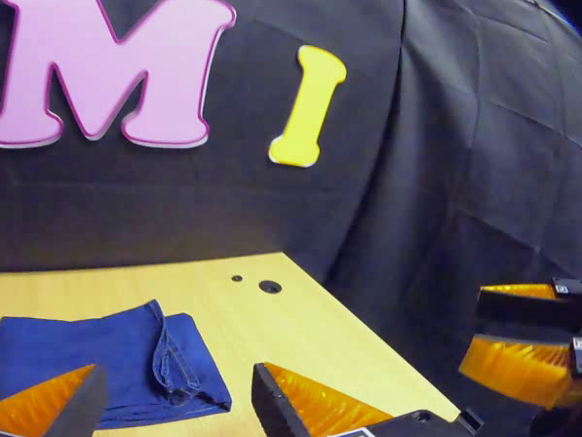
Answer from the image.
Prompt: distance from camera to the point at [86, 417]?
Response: 79 millimeters

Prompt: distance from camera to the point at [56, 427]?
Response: 56 millimeters

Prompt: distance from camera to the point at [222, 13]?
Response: 362 millimeters

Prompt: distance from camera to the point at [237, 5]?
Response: 372 millimeters

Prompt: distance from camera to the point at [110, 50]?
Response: 303 millimeters

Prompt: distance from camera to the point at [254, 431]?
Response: 348 millimeters

